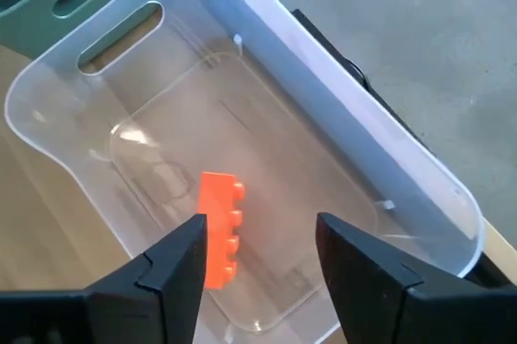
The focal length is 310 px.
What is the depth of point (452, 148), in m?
0.630
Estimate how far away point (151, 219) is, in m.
0.219
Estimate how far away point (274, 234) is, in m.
0.210
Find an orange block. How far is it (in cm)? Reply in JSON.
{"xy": [222, 189], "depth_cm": 17.9}
